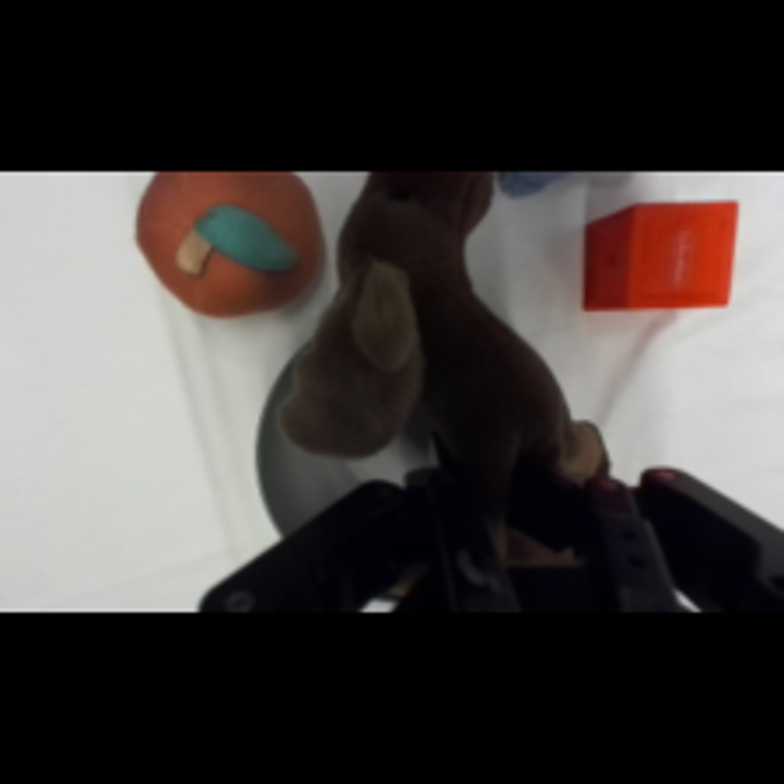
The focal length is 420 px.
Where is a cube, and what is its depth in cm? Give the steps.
Location: (656, 253)
Opposite edges: (661, 204), (661, 306)
Size in the image = 306 - 204 = 102 px
Real size ≈ 5.2 cm
Distance = focal length × real size / size in the image = 420 × 5.2 / 102 = 21.4 cm
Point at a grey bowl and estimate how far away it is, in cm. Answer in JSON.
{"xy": [288, 474], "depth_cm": 25.4}
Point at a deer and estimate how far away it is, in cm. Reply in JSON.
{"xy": [439, 351], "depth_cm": 12.3}
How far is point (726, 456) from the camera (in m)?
0.300
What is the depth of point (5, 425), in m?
0.286
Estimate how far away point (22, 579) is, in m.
0.306
